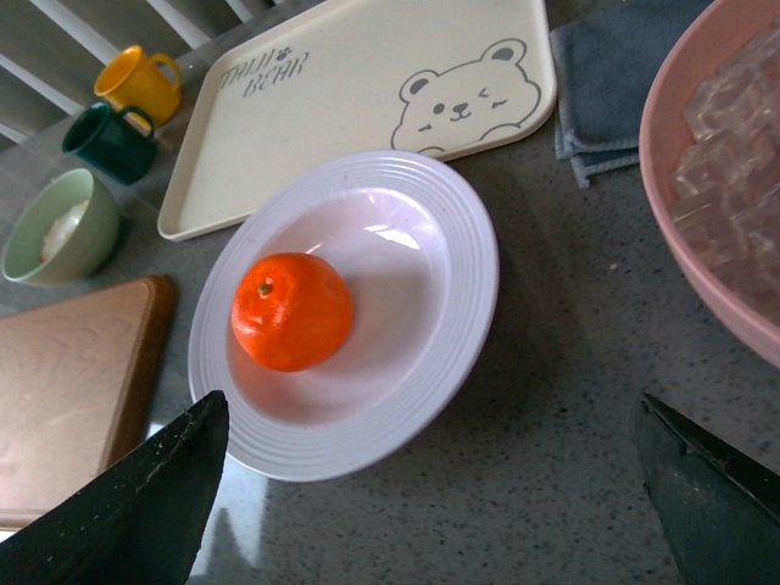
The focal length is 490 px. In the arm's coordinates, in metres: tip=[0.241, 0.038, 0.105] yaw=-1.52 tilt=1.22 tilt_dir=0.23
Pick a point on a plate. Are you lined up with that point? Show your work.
Plate: pixel (457, 299)
Spot straight below the gripper: (553, 544)
Gap right in the picture ≈ -0.023 m
Gap up in the picture ≈ 0.115 m
Picture right, in the arm's axes = (cos(yaw), sin(yaw)) = (cos(-1.52), sin(-1.52)) = (0.051, -0.999)
Picture up, in the arm's axes = (-sin(yaw), cos(yaw)) = (0.999, 0.051)
Move = gap right × picture right + gap up × picture up = -0.023 × (0.051, -0.999) + 0.115 × (0.999, 0.051) = (0.114, 0.029) m
Goal = tip + move = (0.241, 0.038) + (0.114, 0.029) = (0.355, 0.067) m
Length of the move = √(0.114² + 0.029²) = 0.118 m
Lined up (within 0.02 m)? 0.118 ≥ 0.02, so no
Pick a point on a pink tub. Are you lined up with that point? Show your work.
Pink tub: pixel (719, 183)
Spot straight below the gripper: (553, 544)
Gap right in the picture ≈ 0.097 m
Gap up in the picture ≈ 0.107 m
Picture right, in the arm's axes = (cos(yaw), sin(yaw)) = (cos(-1.52), sin(-1.52)) = (0.051, -0.999)
Picture up, in the arm's axes = (-sin(yaw), cos(yaw)) = (0.999, 0.051)
Move = gap right × picture right + gap up × picture up = 0.097 × (0.051, -0.999) + 0.107 × (0.999, 0.051) = (0.112, -0.091) m
Goal = tip + move = (0.241, 0.038) + (0.112, -0.091) = (0.353, -0.053) m
Length of the move = √(0.112² + (-0.091)²) = 0.144 m
Lined up (within 0.02 m)? 0.144 ≥ 0.02, so no
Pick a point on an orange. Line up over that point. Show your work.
Orange: pixel (294, 311)
Spot straight below the gripper: (553, 544)
Gap right in the picture ≈ -0.110 m
Gap up in the picture ≈ 0.116 m
Picture right, in the arm's axes = (cos(yaw), sin(yaw)) = (cos(-1.52), sin(-1.52)) = (0.051, -0.999)
Picture up, in the arm's axes = (-sin(yaw), cos(yaw)) = (0.999, 0.051)
Move = gap right × picture right + gap up × picture up = -0.110 × (0.051, -0.999) + 0.116 × (0.999, 0.051) = (0.110, 0.116) m
Goal = tip + move = (0.241, 0.038) + (0.110, 0.116) = (0.351, 0.154) m
Length of the move = √(0.110² + 0.116²) = 0.160 m
Lined up already (within 0.02 m)? 0.160 ≥ 0.02, so no
